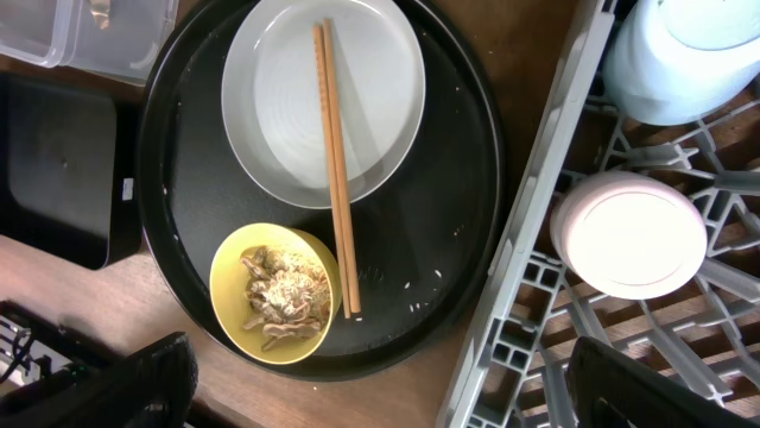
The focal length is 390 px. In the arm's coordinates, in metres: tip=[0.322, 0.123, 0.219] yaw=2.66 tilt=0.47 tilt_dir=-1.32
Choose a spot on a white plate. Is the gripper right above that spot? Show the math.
White plate: at (270, 87)
Where the gripper would land: (468, 234)
Offset right in the picture ≈ -0.178 m
Offset up in the picture ≈ 0.126 m
Picture right, in the arm's axes = (cos(yaw), sin(yaw)) = (cos(2.66), sin(2.66)) = (-0.886, 0.463)
Picture up, in the arm's axes = (-sin(yaw), cos(yaw)) = (-0.463, -0.886)
Move = offset right * picture right + offset up * picture up = -0.178 * (-0.886, 0.463) + 0.126 * (-0.463, -0.886) = (0.099, -0.194) m
New position = tip + move = (0.322, 0.123) + (0.099, -0.194) = (0.421, -0.071) m
Distance to move = sqrt(0.099^2 + (-0.194)^2) = 0.218 m
Lined up (within 0.02 m)? 0.218 >= 0.02, so no
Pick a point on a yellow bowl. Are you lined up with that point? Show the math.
Yellow bowl: at (263, 233)
Where the gripper would land: (468, 234)
Offset right in the picture ≈ -0.169 m
Offset up in the picture ≈ -0.004 m
Picture right, in the arm's axes = (cos(yaw), sin(yaw)) = (cos(2.66), sin(2.66)) = (-0.886, 0.463)
Picture up, in the arm's axes = (-sin(yaw), cos(yaw)) = (-0.463, -0.886)
Move = offset right * picture right + offset up * picture up = -0.169 * (-0.886, 0.463) + (-0.004) * (-0.463, -0.886) = (0.152, -0.075) m
New position = tip + move = (0.322, 0.123) + (0.152, -0.075) = (0.474, 0.048) m
Distance to move = sqrt(0.152^2 + (-0.075)^2) = 0.169 m
Lined up (within 0.02 m)? 0.169 >= 0.02, so no
